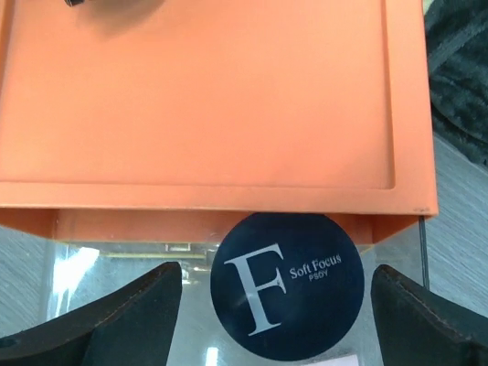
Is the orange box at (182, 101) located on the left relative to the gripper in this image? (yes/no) Yes.
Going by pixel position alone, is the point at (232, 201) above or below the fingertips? Above.
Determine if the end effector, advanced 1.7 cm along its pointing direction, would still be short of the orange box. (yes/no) Yes.
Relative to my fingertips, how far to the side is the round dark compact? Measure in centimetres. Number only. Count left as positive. -0.5
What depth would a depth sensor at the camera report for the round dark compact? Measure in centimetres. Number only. 15.7
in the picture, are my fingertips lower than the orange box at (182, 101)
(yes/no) Yes.
